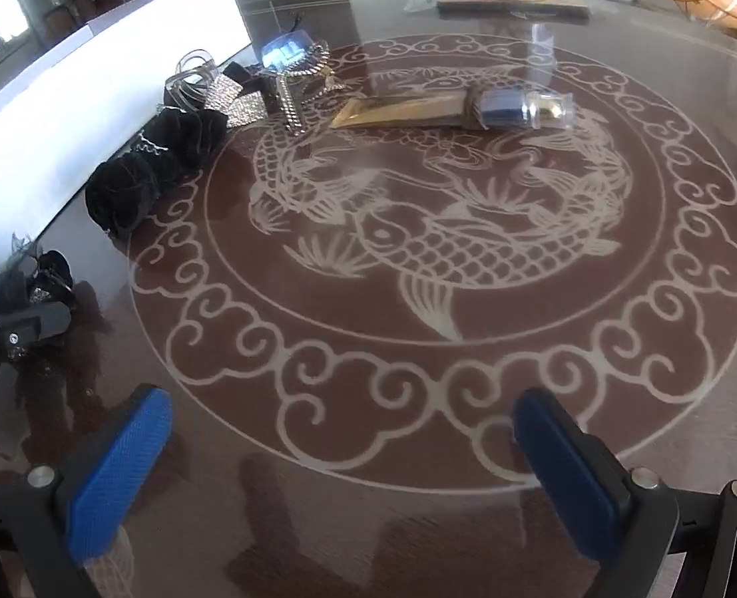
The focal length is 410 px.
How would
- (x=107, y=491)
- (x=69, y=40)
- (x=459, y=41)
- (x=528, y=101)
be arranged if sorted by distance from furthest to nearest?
(x=69, y=40) > (x=459, y=41) > (x=528, y=101) > (x=107, y=491)

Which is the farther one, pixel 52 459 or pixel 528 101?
pixel 528 101

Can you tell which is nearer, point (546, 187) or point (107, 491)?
point (107, 491)

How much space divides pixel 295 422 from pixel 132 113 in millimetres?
311

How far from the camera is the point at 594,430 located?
0.112 metres

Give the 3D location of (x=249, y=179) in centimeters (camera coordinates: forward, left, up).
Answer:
(21.9, 6.7, 6.8)

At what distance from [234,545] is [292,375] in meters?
0.065

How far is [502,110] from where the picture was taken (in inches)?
7.19

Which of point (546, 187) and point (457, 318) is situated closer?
point (457, 318)

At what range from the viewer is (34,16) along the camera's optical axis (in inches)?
111.15

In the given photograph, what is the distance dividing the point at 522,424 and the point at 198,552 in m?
0.112

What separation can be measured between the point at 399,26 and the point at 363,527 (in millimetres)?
388

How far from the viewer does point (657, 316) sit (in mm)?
127

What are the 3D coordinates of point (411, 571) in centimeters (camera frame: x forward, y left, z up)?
(10.1, -1.4, -8.0)

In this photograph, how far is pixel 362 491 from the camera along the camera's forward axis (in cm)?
11.7

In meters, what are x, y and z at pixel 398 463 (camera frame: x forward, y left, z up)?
(0.121, -0.010, -0.051)

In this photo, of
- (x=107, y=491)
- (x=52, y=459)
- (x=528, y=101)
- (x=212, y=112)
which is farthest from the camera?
(x=212, y=112)

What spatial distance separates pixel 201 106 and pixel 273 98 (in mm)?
50

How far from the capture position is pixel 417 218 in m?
0.177

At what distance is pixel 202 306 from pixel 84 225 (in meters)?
0.153

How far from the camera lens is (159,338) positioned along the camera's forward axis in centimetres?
16.6

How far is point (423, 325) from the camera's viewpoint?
0.147 meters

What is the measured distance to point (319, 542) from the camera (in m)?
0.110
